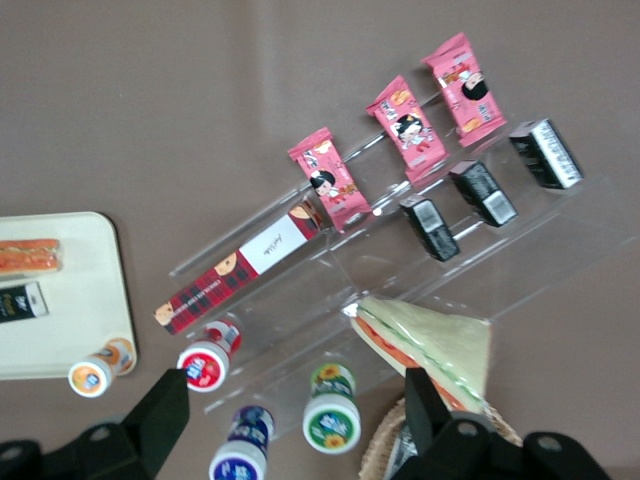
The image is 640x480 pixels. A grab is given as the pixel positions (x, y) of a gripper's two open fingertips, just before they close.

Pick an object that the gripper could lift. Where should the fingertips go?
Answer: [[517, 183], [575, 138]]

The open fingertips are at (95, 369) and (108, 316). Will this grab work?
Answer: No

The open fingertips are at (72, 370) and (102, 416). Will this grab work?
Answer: No

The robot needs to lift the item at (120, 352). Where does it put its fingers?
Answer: [[83, 349], [119, 386]]

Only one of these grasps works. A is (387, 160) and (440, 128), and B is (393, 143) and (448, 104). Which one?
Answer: A

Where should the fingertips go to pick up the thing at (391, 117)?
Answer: [[383, 147], [429, 117]]

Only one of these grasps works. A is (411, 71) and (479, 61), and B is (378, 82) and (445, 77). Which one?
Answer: A

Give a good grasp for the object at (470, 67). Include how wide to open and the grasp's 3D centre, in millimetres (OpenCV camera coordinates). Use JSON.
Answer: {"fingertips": [[436, 120], [479, 63]], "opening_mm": 86, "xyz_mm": [169, -188, 486]}

